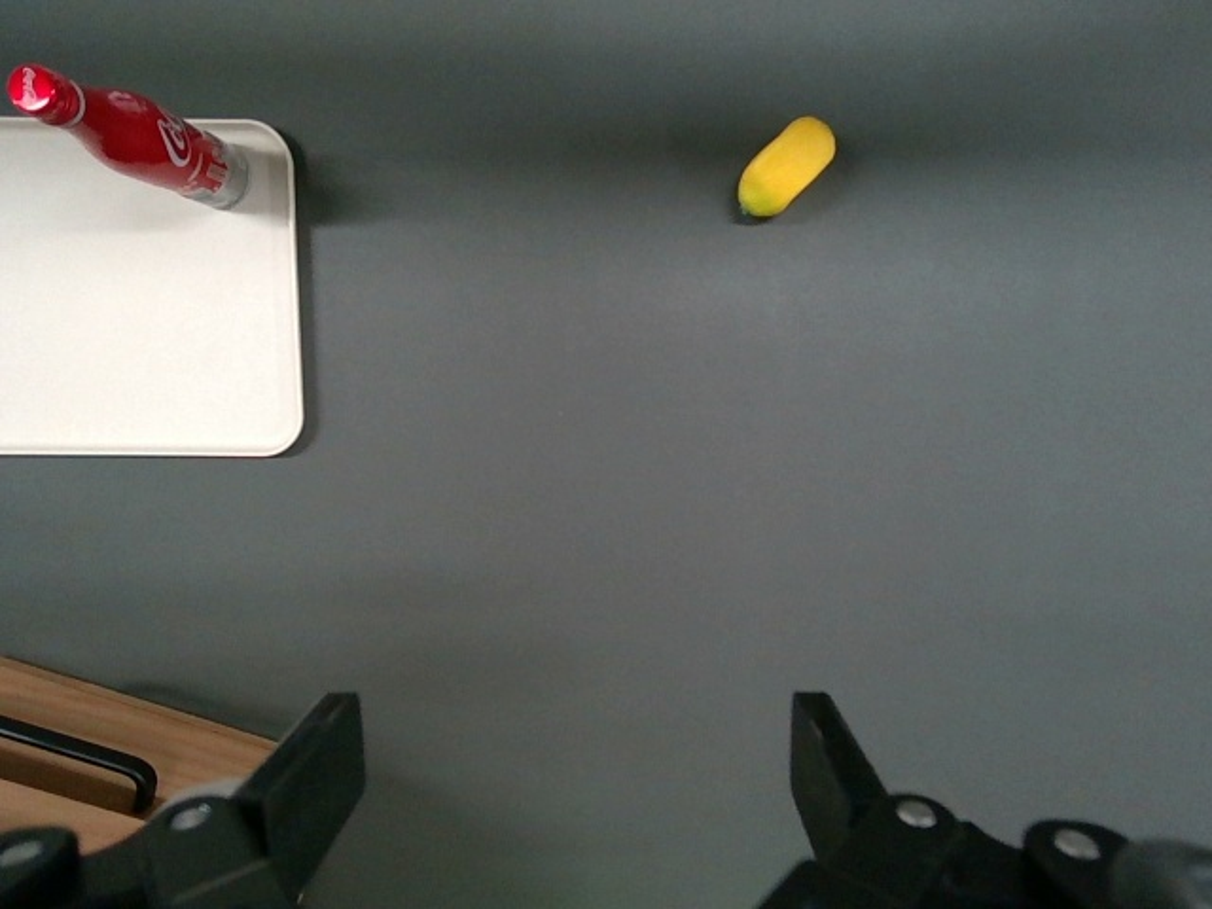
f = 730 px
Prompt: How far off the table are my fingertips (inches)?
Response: 18.1 inches.

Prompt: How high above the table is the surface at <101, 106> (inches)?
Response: 6.0 inches.

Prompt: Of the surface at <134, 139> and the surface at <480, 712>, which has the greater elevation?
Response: The surface at <134, 139>.

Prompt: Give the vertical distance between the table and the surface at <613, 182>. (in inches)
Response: 0.0 inches.

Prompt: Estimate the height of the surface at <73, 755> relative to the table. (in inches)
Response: 5.2 inches.

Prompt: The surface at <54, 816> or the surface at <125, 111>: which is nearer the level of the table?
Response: The surface at <125, 111>.

